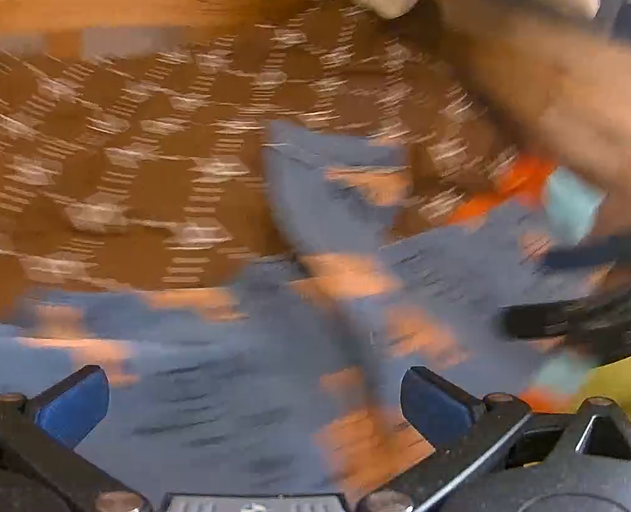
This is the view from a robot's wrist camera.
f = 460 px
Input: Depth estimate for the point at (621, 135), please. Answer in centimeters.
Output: Maybe 51.3 centimeters.
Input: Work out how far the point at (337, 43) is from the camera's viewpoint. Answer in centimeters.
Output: It's 53.2 centimeters away.
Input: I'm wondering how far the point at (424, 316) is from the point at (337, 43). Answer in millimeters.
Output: 379 millimeters
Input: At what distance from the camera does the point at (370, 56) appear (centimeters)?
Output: I'd say 52.0 centimeters.
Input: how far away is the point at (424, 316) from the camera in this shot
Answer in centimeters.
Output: Its depth is about 31.2 centimeters.
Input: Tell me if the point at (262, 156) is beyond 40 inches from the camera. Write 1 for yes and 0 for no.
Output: 0
